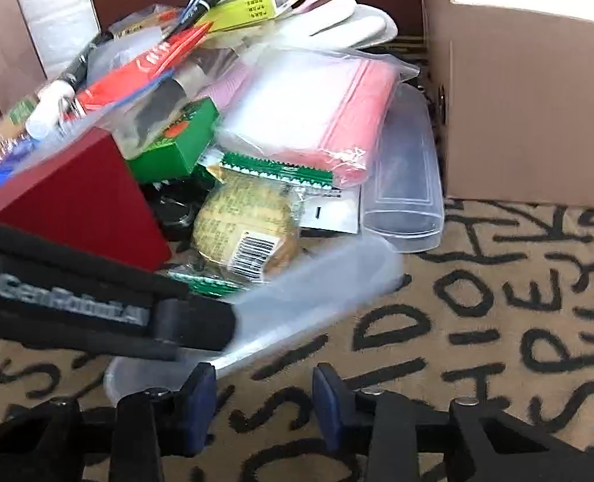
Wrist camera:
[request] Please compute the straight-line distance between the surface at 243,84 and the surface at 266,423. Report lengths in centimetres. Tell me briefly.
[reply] Straight line: 20.5 centimeters.
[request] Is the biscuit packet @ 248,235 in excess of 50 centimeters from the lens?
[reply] Nope.
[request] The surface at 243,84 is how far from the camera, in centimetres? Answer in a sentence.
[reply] The camera is 26.7 centimeters from the surface at 243,84.
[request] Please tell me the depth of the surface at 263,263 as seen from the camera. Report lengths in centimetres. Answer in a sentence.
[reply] It's 19.6 centimeters away.
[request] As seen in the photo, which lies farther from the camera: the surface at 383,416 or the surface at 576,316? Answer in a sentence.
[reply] The surface at 576,316, it's more distant.
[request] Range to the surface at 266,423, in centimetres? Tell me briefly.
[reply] About 15.5 centimeters from the camera.
